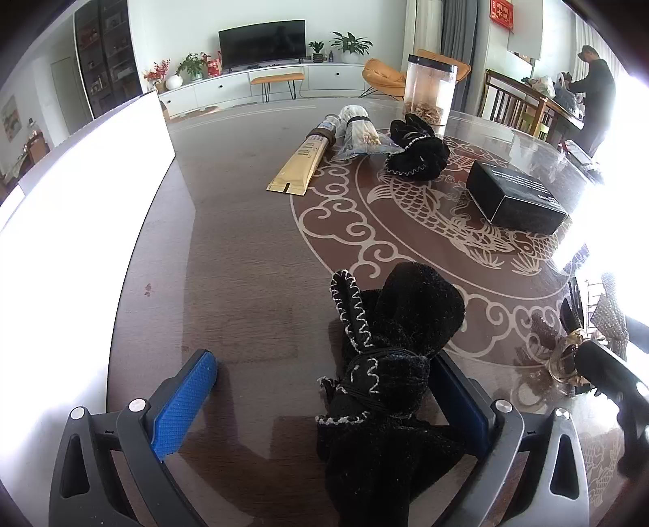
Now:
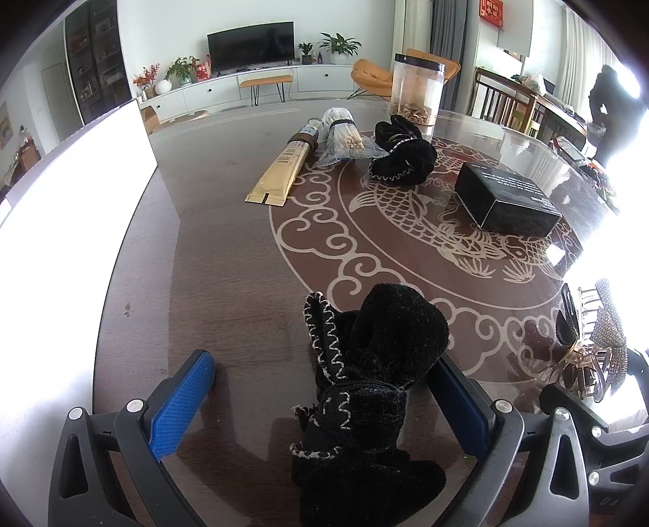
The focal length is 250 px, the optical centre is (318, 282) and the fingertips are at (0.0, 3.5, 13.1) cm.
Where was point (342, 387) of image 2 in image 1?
[370, 355]
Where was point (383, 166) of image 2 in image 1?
[399, 162]
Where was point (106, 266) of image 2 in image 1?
[125, 251]
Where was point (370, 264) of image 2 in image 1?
[388, 251]
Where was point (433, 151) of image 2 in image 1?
[445, 148]
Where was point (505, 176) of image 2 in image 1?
[514, 175]
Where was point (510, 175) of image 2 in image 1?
[519, 174]
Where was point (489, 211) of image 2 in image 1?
[498, 206]
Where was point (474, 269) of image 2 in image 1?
[485, 260]
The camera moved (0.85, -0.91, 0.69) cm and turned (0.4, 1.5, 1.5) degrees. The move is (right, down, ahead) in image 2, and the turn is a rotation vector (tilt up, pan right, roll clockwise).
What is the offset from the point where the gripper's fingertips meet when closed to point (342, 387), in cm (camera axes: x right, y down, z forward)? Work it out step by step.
Same point in image 1: (370, 355)
Lens distortion: too large to triangulate
Estimated depth ≈ 7.6 cm
Right of the camera ≈ 0.8 cm
Down from the camera ≈ 3.4 cm
Offset = (right, down, depth) - fingertips = (0.8, 3.4, 7.6) - (0.0, 3.5, 13.1) = (0.8, -0.1, -5.5) cm
Between the fingers? no
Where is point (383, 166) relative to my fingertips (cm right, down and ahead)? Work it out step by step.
Same point in image 1: (399, 162)
Lens distortion: too large to triangulate
Estimated depth ≈ 19.3 cm
Right of the camera ≈ 5.6 cm
Down from the camera ≈ -9.9 cm
Offset = (right, down, depth) - fingertips = (5.6, -9.9, 19.3) - (0.0, 3.5, 13.1) = (5.6, -13.4, 6.2) cm
Between the fingers? no
